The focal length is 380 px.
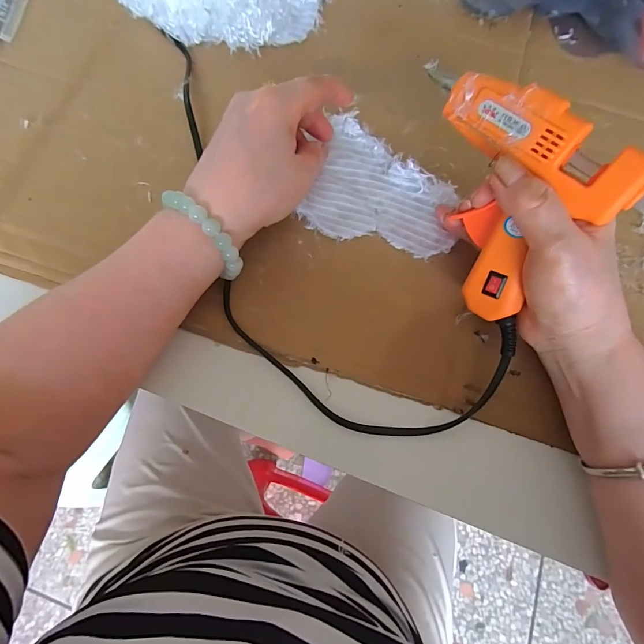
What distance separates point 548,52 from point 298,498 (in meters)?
0.958

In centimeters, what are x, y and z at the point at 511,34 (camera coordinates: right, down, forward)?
(17.6, -26.6, 35.1)

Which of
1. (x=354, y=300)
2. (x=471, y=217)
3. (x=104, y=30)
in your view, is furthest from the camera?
(x=104, y=30)

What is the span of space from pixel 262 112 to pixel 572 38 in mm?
329

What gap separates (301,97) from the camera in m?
0.224

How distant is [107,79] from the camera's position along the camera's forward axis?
1.036 feet

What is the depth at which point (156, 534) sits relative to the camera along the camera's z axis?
1.296ft

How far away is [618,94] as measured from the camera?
33.5cm

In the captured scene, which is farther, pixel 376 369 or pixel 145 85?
pixel 145 85

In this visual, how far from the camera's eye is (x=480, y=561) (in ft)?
2.985

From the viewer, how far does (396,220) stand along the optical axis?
0.282 m

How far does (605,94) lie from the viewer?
1.102 ft

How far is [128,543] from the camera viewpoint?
391 mm

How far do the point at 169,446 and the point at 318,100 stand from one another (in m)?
0.390

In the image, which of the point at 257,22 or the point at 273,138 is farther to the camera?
the point at 257,22

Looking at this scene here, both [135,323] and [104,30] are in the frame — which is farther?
[104,30]

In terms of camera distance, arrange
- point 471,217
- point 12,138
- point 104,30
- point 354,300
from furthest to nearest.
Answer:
1. point 104,30
2. point 12,138
3. point 354,300
4. point 471,217

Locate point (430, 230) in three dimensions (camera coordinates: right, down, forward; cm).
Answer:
(8.1, -6.8, 28.3)

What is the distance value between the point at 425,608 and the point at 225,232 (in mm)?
406

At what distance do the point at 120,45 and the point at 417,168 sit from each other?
0.280m

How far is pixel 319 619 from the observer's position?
189mm

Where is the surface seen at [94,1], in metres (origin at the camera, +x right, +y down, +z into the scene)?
(-0.206, -0.290, 0.342)

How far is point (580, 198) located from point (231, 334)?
0.711ft
